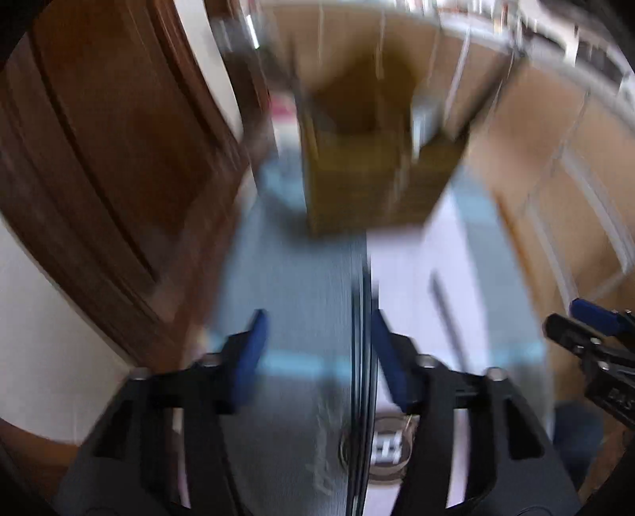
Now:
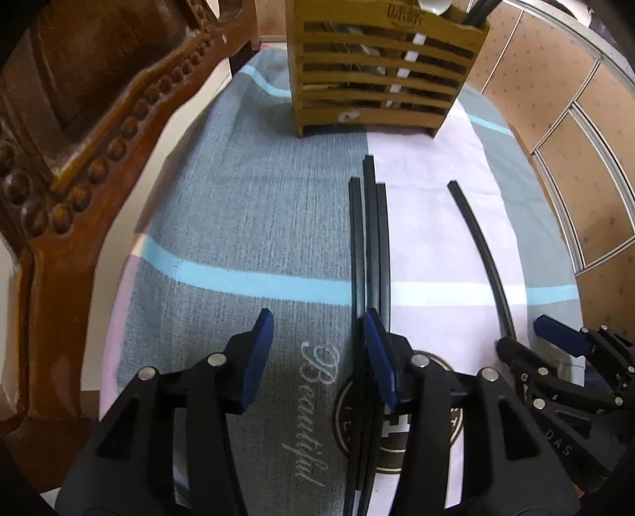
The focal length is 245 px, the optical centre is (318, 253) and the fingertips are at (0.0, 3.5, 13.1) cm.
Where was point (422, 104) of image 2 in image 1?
[412, 203]
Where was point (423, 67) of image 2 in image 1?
[411, 181]
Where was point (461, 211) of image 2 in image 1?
[438, 296]
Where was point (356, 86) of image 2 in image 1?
[359, 204]
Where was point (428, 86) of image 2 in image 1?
[416, 193]
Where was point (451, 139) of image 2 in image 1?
[437, 225]
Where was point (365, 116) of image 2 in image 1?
[366, 220]
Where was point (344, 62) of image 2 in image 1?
[348, 189]
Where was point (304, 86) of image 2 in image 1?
[317, 210]
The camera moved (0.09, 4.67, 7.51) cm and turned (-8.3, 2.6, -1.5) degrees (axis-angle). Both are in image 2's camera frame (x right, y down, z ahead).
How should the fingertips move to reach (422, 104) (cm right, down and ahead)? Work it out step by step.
Same point in image 1: (412, 203)
Lens distortion: too large to triangulate
Depth ≈ 18.4 cm
Right of the camera ≈ 9.8 cm
Down from the camera ≈ -14.0 cm
From the fingertips = (right, down, depth) - fingertips = (9.8, -14.0, 18.4) - (0.0, 3.5, 13.1) = (9.8, -17.5, 5.3) cm
Would the fingertips close on that exact spot? no
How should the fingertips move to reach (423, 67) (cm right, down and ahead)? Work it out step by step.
Same point in image 1: (411, 181)
Lens distortion: too large to triangulate
Depth ≈ 14.0 cm
Right of the camera ≈ 8.4 cm
Down from the camera ≈ -14.9 cm
From the fingertips = (right, down, depth) - fingertips = (8.4, -14.9, 14.0) - (0.0, 3.5, 13.1) = (8.4, -18.4, 0.9) cm
Would the fingertips close on that exact spot? no
